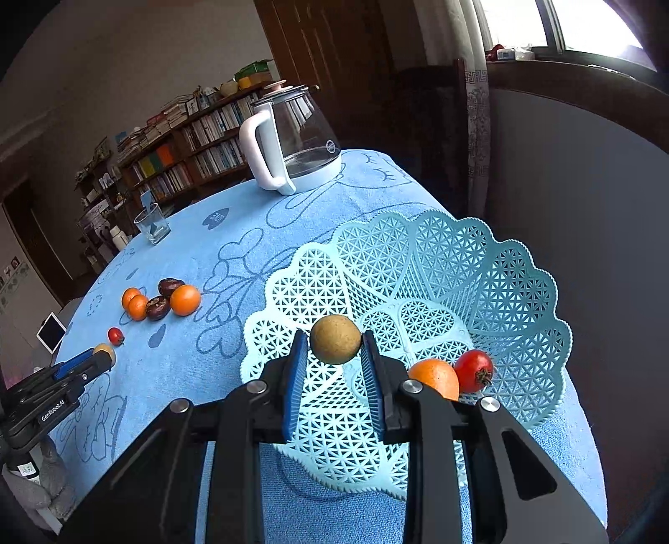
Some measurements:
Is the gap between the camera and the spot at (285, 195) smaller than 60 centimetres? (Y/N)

Y

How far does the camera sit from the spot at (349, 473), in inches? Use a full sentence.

From the viewpoint of this photo, the spot at (349, 473) is 3.9 inches away.

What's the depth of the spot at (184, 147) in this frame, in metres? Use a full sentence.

From where the picture was taken, the spot at (184, 147) is about 1.580 metres away.

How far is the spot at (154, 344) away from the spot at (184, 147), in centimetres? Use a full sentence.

The vector from the spot at (154, 344) to the spot at (184, 147) has a length of 193.4 centimetres.

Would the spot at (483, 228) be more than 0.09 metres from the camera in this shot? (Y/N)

Y

